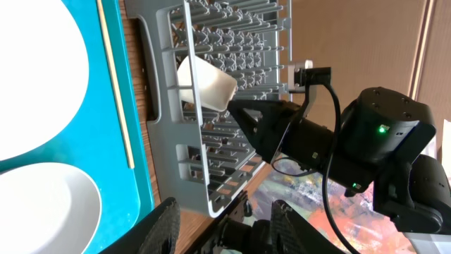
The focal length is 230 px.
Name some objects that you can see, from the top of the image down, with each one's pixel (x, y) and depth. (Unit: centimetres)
- white plate: [44, 69]; 23.4 cm
- white cup: [216, 87]; 35.1 cm
- blue tray: [92, 142]; 29.1 cm
- gray dish rack: [202, 158]; 33.7 cm
- white plate: [45, 207]; 24.8 cm

